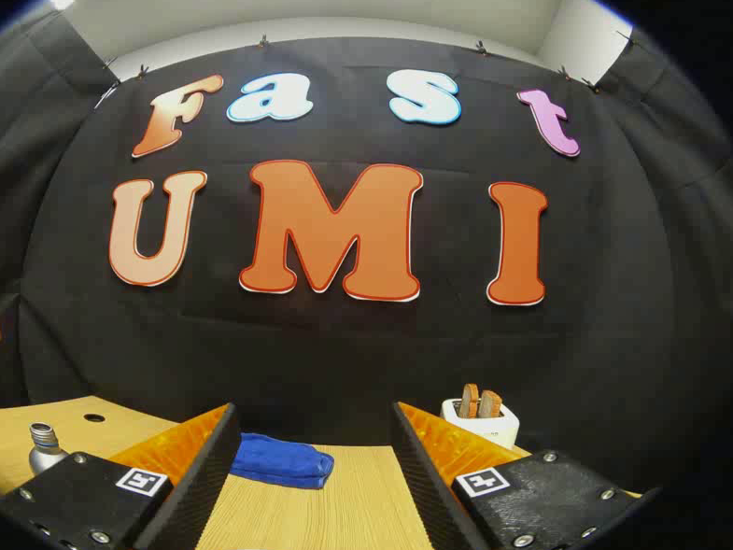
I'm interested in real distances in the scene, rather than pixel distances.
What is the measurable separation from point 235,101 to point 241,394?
842 millimetres

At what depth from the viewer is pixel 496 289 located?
22.89 inches

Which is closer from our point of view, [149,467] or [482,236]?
[149,467]

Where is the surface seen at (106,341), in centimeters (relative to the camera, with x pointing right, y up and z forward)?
(-61.3, -18.6, 50.0)

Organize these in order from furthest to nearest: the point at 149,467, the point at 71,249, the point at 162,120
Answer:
the point at 162,120
the point at 71,249
the point at 149,467

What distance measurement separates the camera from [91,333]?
1.569 feet

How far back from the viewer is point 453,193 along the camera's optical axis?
0.594 metres

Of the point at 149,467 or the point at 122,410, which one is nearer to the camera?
the point at 149,467

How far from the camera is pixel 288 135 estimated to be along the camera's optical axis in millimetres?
612

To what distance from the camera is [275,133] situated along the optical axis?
2.012 ft

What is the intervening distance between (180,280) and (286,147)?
42.2cm

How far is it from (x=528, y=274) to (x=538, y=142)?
389 millimetres

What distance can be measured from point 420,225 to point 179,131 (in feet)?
2.200

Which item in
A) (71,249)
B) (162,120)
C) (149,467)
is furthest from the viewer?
(162,120)

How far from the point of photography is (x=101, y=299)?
0.505 metres

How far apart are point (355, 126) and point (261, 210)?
1.022 feet

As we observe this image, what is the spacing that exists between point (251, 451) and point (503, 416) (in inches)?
18.19

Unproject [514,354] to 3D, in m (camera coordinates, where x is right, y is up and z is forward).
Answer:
(0.332, -0.191, 0.579)

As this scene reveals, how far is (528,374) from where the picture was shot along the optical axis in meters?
0.574

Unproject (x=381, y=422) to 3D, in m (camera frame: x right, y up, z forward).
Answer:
(0.046, -0.364, 0.584)

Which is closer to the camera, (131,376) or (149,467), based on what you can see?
(149,467)

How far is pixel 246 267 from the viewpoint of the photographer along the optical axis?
58.4 centimetres

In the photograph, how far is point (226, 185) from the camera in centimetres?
59.4
